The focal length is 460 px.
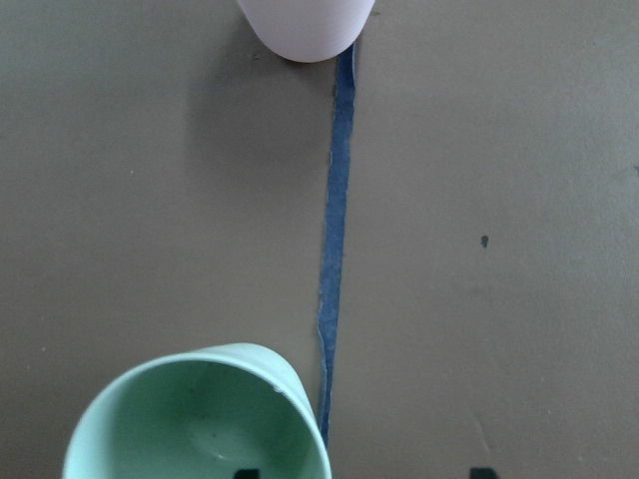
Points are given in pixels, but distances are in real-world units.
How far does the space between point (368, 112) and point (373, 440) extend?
154 millimetres

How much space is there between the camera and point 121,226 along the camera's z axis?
0.218 m

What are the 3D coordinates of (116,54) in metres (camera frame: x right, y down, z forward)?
(-0.099, -0.089, 0.223)

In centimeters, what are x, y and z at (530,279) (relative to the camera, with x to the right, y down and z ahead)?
(9.9, 2.0, 21.8)

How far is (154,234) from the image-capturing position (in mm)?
218

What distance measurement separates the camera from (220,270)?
0.217 metres

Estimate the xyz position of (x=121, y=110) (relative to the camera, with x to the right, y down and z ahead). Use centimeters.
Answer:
(-9.6, -6.1, 22.1)

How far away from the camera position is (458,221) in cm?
21.9

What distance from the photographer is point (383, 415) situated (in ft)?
0.699

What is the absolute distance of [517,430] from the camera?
21.3 cm

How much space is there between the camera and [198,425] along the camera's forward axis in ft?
0.679

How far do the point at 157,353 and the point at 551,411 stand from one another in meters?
0.185

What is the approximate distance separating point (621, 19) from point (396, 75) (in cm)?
11.5

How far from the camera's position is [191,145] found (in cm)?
22.1

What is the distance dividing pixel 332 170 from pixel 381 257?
0.157ft

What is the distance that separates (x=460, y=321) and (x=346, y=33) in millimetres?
139

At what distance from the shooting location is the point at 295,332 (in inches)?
8.48

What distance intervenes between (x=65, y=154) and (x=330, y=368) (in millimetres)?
162
